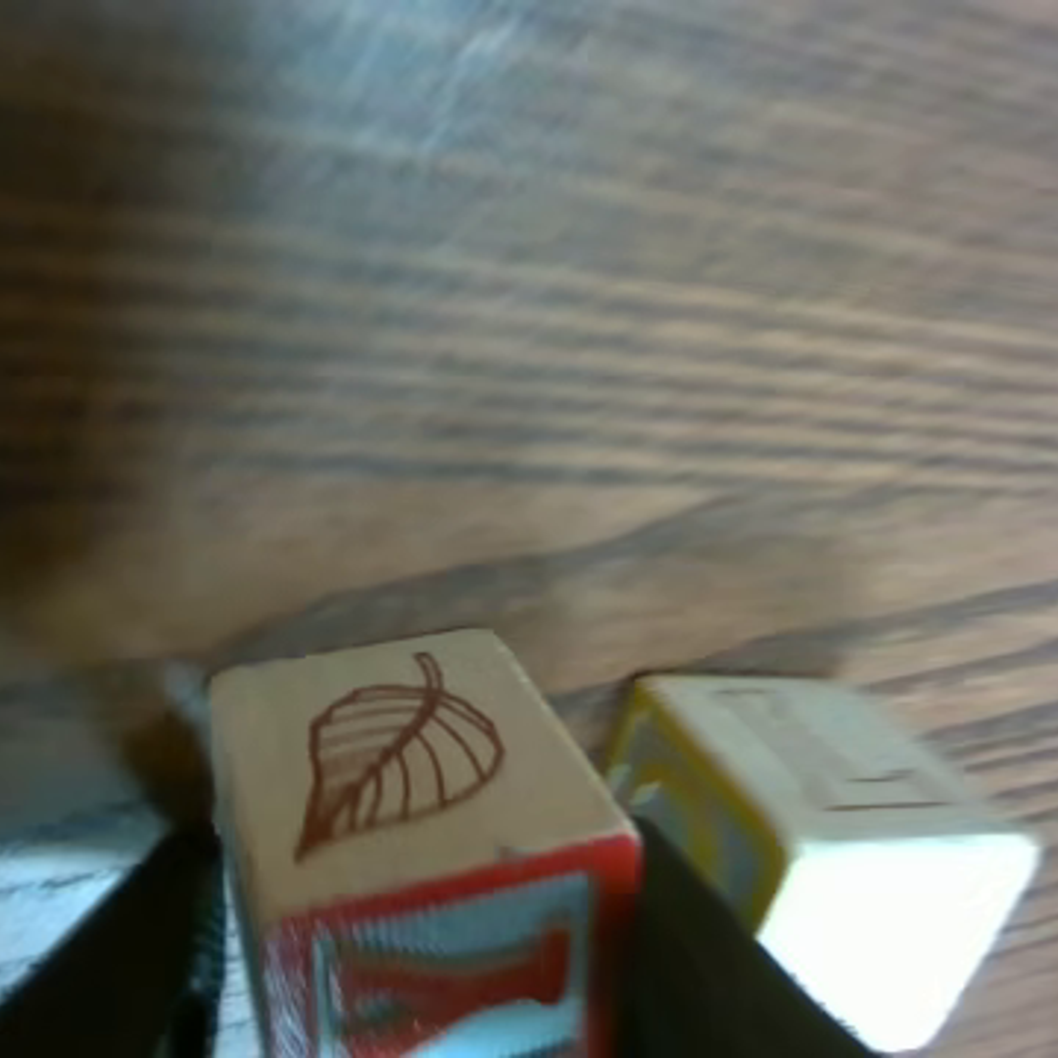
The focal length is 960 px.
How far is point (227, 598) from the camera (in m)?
0.09
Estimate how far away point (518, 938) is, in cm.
7.2
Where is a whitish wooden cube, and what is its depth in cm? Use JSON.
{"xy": [865, 862], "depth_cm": 8.5}
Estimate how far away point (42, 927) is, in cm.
9.8
